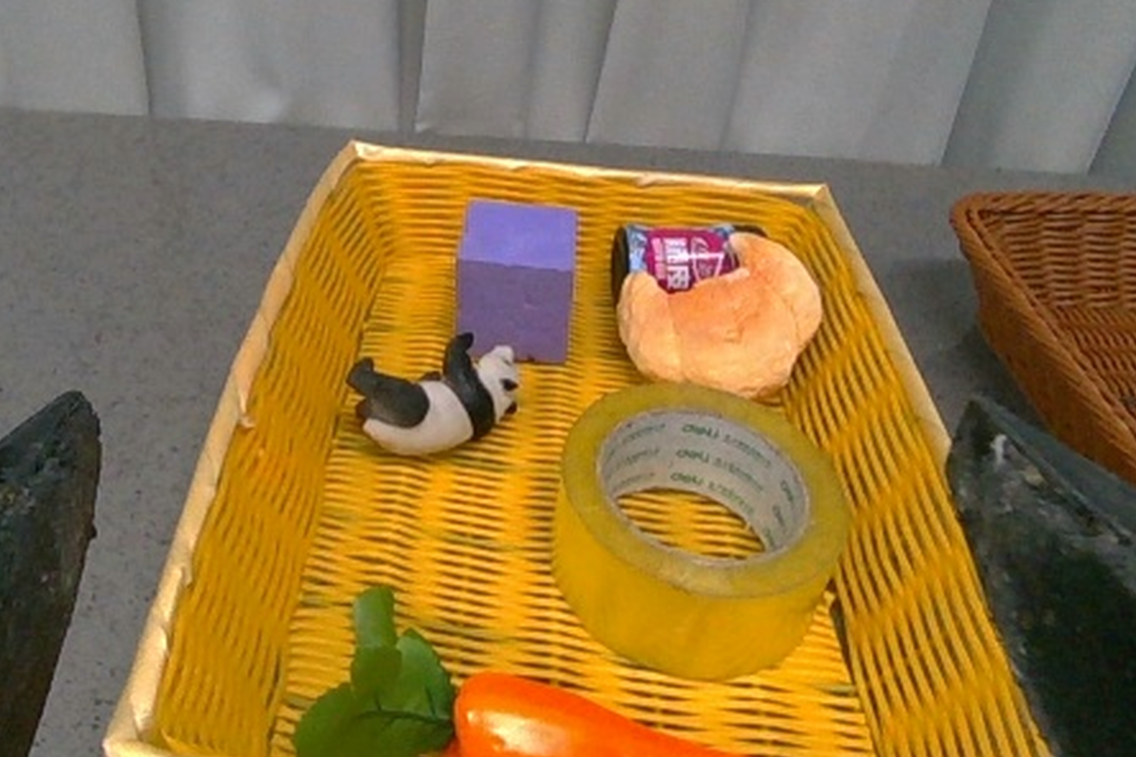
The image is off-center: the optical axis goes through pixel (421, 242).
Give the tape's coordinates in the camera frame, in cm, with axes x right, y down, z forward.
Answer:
[9.6, 13.0, 35.4]
